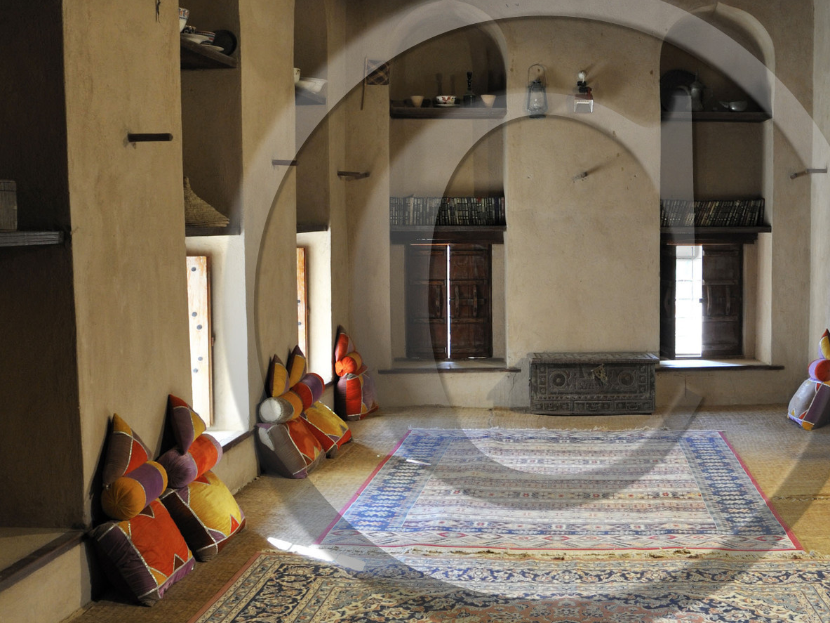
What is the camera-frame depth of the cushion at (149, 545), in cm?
442.1
